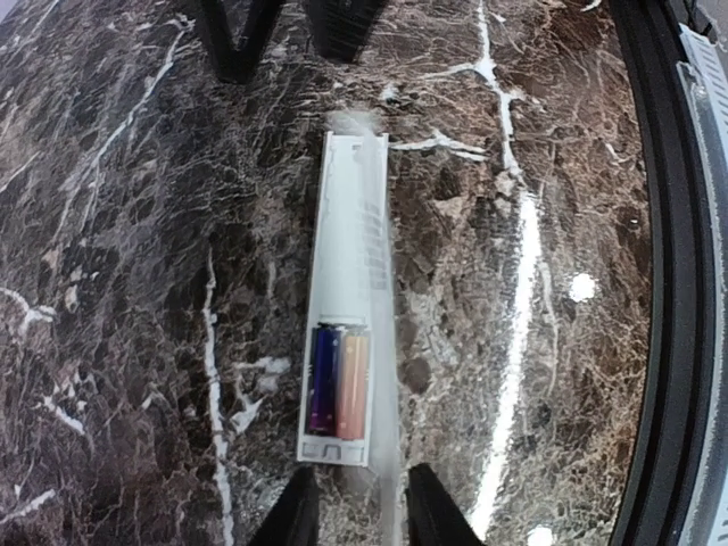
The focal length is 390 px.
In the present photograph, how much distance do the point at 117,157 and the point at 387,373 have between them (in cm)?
21.0

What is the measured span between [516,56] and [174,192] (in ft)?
0.759

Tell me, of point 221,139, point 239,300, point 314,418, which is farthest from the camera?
point 221,139

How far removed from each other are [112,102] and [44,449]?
238 mm

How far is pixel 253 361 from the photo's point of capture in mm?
179

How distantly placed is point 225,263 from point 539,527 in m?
0.210

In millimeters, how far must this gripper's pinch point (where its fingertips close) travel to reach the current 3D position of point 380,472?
82

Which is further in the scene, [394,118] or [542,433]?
[394,118]

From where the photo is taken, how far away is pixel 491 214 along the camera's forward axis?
19.0cm

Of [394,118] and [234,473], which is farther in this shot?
[394,118]

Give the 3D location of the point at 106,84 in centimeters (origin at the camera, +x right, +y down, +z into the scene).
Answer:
(-18.8, -14.4, 23.0)

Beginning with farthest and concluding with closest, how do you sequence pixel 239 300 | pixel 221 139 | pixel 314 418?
pixel 221 139, pixel 239 300, pixel 314 418

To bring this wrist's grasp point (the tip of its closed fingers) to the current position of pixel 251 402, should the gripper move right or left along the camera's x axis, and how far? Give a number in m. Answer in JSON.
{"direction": "left", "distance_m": 0.051}

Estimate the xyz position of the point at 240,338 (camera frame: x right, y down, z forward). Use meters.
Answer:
(-0.055, 0.031, 0.182)

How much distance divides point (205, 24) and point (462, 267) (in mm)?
157

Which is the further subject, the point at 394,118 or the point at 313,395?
the point at 394,118

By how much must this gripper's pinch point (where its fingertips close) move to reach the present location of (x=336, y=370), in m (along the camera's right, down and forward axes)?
(-0.010, -0.015, 0.063)

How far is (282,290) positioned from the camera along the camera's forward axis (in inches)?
7.34

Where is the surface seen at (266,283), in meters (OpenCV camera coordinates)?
(-0.043, 0.005, 0.188)

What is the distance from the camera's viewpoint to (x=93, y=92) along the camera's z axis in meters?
0.229

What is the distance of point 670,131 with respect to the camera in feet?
0.649

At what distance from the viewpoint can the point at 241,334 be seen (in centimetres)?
18.2

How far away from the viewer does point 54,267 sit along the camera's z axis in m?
0.197

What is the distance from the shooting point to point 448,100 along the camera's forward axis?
0.681 ft

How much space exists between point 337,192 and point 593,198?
5.66 inches

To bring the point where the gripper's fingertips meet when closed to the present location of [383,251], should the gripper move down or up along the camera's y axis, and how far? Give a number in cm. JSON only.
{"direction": "up", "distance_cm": 6.5}

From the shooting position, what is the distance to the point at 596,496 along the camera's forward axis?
153 millimetres
